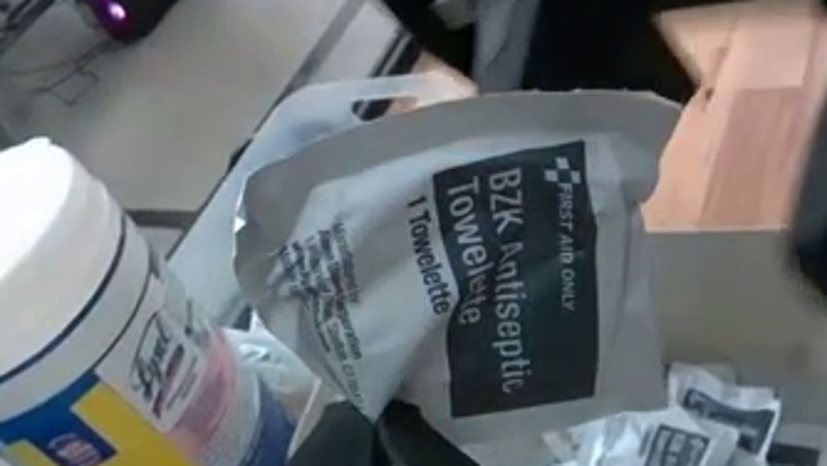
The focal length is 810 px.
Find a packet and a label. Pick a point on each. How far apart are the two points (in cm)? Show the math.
Packet: pixel (439, 246), depth ≈ 9.8 cm
Label: pixel (511, 202), depth ≈ 9.7 cm
Gap across the image ≈ 1.0 cm
Depth gap = 9.8 − 9.7 = 0.1 cm
Straight-line distance = √(gap across the image² + depth gap²) = √(1.0² + 0.1²) = 1.0 cm
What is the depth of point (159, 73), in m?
3.052
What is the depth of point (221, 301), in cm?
48.9
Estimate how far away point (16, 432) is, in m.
0.298
